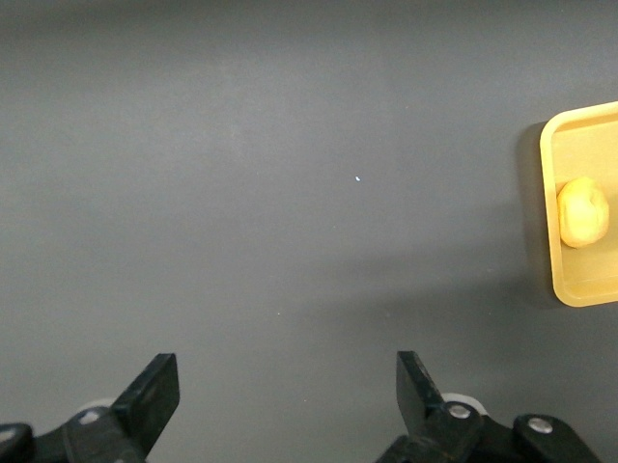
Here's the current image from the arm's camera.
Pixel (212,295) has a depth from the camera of 554 mm.
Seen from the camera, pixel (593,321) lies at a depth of 545 mm.
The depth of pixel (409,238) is 532 mm.
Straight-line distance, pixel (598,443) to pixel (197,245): 680 mm.
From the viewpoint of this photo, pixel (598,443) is 574 mm away.
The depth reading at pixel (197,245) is 542 mm.
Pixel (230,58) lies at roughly 500 mm from the camera.
